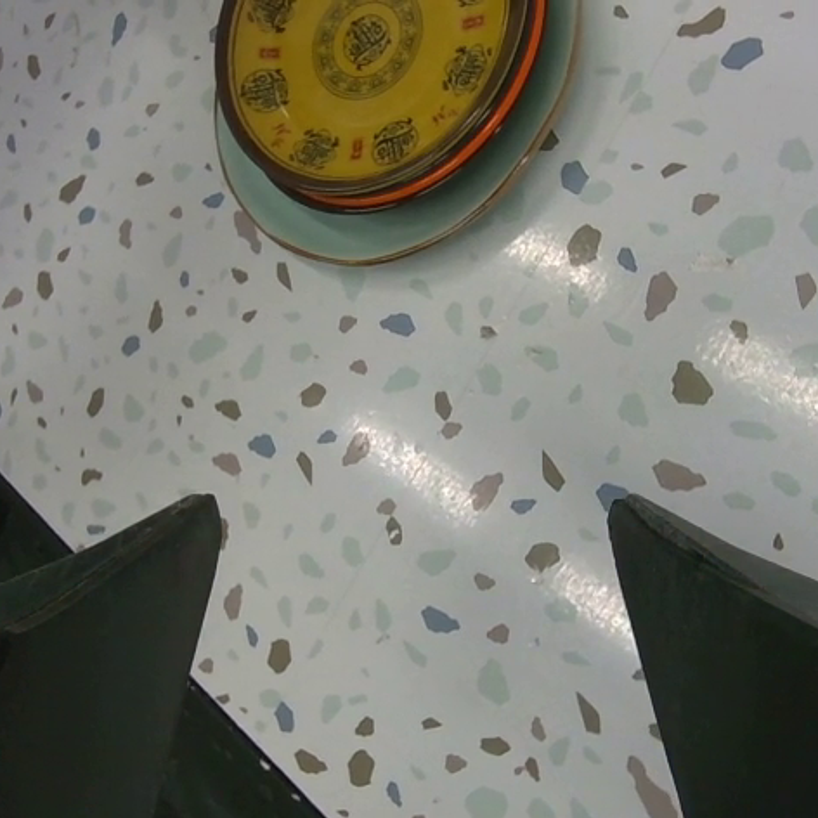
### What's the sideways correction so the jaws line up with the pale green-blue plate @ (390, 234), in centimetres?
Left: 1 centimetre.

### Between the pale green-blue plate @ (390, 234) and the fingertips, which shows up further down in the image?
In the image, the fingertips appear further down.

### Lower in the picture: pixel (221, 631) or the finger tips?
Pixel (221, 631) is lower in the picture.

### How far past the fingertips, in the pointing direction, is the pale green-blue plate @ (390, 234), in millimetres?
About 192 millimetres.

